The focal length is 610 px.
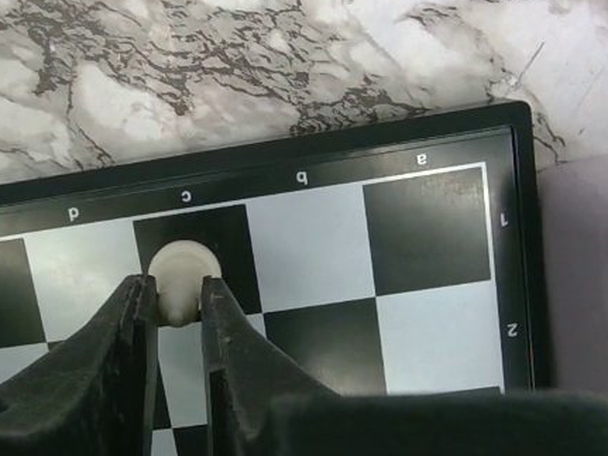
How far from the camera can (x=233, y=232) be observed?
0.168 meters

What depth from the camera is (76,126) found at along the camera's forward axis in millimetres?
174

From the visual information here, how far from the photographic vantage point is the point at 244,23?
0.173 m

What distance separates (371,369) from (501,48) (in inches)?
3.84

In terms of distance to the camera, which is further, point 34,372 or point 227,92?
point 227,92

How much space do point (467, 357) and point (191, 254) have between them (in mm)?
84

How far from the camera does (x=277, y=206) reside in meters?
0.168

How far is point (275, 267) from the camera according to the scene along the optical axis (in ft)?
0.562

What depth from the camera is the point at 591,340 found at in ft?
0.545

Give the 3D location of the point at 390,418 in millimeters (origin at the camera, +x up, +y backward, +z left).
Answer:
(-10, -34, -4)

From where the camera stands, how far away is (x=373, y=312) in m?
0.177

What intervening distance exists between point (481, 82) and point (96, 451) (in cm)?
15.4

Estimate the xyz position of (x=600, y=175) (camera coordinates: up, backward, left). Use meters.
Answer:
(0.014, -0.171, -0.075)

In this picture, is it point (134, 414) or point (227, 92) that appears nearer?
point (134, 414)

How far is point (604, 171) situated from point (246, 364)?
0.126m

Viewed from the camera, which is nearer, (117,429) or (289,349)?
(117,429)

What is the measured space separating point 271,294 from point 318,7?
0.082 meters

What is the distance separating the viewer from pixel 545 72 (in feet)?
0.607

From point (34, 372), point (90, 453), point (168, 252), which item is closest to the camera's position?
point (90, 453)

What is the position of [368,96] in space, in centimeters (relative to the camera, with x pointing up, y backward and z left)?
(3.8, -18.1, -1.8)

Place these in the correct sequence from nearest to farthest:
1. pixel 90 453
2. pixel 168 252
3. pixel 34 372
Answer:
pixel 90 453 → pixel 34 372 → pixel 168 252

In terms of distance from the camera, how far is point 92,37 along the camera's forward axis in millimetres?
169

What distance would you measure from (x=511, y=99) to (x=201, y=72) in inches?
3.50
